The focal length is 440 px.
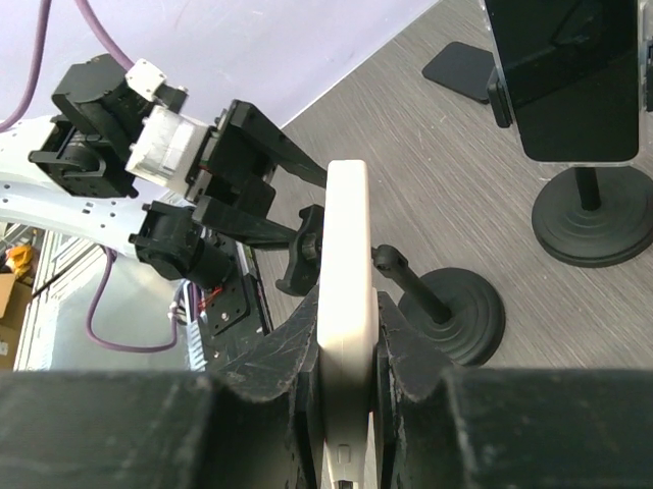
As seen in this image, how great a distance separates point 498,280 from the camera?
43.4 centimetres

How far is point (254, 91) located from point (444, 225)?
1.608ft

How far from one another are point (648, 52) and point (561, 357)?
0.833ft

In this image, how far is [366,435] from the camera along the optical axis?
0.333 feet

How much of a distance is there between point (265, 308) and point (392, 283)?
0.644 ft

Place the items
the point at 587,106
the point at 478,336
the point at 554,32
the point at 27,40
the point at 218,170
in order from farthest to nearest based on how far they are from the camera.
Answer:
the point at 27,40 > the point at 478,336 > the point at 218,170 > the point at 587,106 > the point at 554,32

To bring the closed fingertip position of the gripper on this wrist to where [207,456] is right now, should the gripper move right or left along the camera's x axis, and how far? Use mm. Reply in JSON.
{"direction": "left", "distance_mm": 18}

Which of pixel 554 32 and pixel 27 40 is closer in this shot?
pixel 554 32

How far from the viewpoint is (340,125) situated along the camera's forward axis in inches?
28.06

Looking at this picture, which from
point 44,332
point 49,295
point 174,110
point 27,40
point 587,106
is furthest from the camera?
point 49,295

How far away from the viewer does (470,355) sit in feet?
1.31

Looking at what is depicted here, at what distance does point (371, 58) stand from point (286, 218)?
0.33 meters

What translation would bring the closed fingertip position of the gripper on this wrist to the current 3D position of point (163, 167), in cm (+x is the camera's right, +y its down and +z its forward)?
(-11.7, -6.9, 15.7)

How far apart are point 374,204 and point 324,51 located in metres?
0.38

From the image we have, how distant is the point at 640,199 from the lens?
37.6 centimetres

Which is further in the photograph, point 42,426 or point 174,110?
point 174,110

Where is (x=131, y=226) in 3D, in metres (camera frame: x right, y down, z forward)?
(-0.244, -0.022, 0.571)

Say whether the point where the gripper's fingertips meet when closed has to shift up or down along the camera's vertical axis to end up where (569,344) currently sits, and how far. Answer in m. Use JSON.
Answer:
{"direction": "down", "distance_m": 0.071}

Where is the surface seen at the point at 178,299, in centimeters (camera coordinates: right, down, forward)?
(-23.5, 8.7, 72.3)

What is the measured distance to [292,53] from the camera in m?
0.79

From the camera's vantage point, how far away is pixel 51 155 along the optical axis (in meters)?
0.42

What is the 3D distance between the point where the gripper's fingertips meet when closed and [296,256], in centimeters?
23.6

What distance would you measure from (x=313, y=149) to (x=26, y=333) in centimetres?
75.9

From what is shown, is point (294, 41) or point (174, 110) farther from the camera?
point (294, 41)

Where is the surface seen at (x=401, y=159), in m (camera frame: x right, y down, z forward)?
(0.103, -0.116, 0.597)

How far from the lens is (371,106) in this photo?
27.24 inches

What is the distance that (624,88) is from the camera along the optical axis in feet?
0.74
